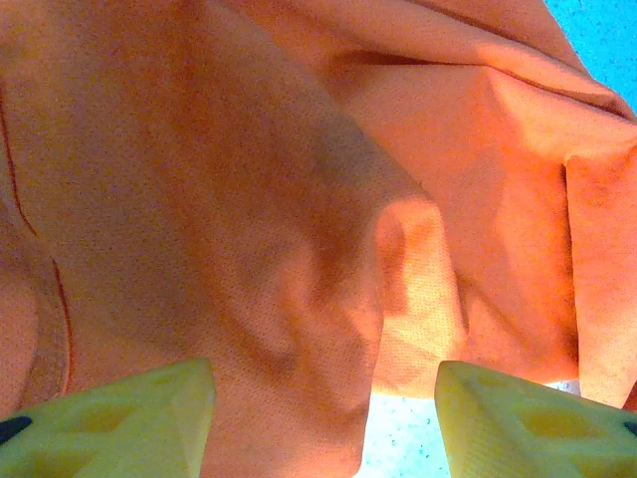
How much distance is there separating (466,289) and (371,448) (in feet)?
0.319

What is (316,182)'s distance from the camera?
14.7cm

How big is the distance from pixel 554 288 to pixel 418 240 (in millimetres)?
138

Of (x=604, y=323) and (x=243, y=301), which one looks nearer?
(x=243, y=301)

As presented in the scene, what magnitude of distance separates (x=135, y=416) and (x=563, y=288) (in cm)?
25.0

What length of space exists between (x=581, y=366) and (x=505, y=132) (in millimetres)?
155

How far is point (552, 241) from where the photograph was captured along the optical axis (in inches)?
9.02

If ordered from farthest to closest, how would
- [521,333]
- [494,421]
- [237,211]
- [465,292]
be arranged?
[521,333]
[465,292]
[237,211]
[494,421]

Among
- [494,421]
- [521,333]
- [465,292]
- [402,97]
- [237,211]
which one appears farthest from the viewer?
[521,333]

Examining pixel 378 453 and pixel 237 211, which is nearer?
pixel 237 211

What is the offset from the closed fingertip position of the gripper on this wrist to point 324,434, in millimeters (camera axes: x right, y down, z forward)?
(1, 42, 56)

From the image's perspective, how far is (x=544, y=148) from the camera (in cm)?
21.0

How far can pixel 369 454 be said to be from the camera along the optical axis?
0.663 feet

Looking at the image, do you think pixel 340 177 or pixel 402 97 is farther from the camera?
pixel 402 97

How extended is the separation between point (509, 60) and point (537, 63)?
0.015 metres

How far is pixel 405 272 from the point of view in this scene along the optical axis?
156mm

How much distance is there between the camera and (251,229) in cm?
14.8

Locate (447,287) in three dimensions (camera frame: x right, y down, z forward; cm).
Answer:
(5.2, 2.0, 15.6)

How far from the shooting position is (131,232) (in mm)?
131

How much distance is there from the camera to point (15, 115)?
12.3 cm

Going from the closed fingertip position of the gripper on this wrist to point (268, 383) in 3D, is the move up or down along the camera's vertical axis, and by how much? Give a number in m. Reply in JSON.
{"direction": "down", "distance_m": 0.020}

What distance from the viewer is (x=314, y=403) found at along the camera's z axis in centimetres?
14.8

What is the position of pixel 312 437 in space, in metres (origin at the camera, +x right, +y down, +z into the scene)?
(-0.002, 0.076, 0.148)

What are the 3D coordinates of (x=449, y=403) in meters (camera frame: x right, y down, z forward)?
(0.029, 0.036, 0.085)

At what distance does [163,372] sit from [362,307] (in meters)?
0.081

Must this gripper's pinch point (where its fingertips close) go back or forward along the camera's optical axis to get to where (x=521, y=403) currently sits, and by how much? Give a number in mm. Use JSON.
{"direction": "back", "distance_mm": 24}

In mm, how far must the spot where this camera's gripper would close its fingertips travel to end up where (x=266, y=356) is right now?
56
